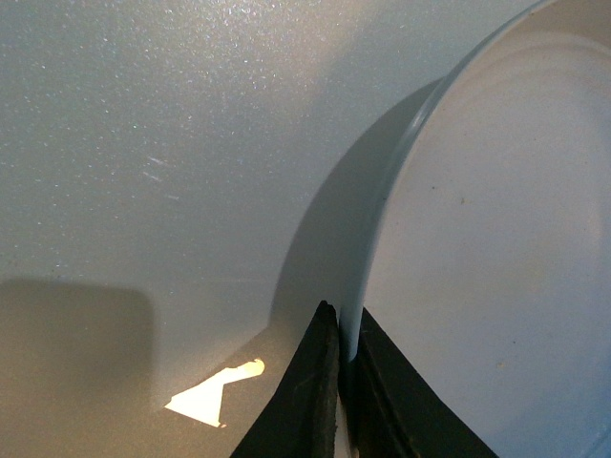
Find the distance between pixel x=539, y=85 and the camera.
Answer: Relative to the camera, pixel x=539, y=85 sits at a depth of 12.6 centimetres.
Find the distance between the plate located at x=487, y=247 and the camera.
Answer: Relative to the camera, the plate located at x=487, y=247 sits at a depth of 12.9 centimetres.
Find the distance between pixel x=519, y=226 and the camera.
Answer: Relative to the camera, pixel x=519, y=226 sits at a depth of 13.5 centimetres.
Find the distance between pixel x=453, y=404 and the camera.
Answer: Relative to the camera, pixel x=453, y=404 sits at a depth of 13.0 centimetres.
